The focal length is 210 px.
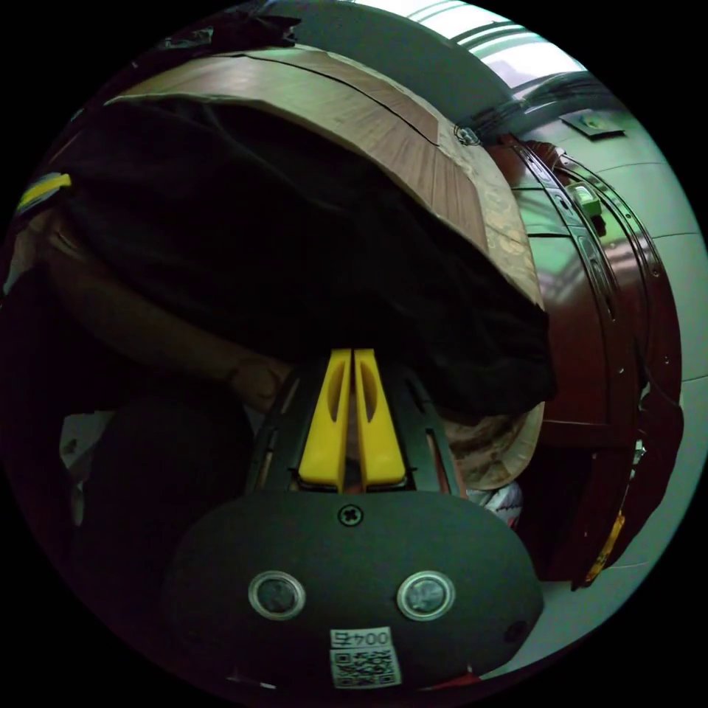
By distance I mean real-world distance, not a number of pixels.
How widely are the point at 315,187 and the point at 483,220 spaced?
1.595ft

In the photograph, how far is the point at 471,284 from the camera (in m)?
0.250

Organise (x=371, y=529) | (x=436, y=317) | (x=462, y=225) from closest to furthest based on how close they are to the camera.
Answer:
(x=371, y=529), (x=436, y=317), (x=462, y=225)

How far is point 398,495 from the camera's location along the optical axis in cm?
4.7

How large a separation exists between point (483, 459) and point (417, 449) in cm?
32.8

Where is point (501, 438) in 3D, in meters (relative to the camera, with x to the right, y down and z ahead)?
(0.234, 0.127, 0.267)

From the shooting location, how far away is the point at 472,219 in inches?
14.18

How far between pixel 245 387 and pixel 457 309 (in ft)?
0.776

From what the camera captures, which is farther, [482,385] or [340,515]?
[482,385]

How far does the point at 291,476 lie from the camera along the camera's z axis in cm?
5.8

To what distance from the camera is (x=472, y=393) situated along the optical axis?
21.4 centimetres

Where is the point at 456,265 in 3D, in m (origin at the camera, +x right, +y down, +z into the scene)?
(0.134, -0.125, 0.239)

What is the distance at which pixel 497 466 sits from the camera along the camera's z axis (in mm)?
305

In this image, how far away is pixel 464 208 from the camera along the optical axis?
352mm

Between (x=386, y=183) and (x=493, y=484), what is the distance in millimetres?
510

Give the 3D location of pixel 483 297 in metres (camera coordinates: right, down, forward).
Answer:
(0.185, -0.090, 0.258)

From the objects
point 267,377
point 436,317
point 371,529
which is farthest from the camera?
point 436,317

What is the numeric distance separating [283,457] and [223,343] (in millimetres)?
103

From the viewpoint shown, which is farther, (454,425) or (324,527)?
(454,425)

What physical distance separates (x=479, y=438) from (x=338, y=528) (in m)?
0.301

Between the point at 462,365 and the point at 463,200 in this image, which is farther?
the point at 463,200

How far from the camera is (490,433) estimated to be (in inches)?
10.46

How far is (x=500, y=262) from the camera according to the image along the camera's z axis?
0.370 meters
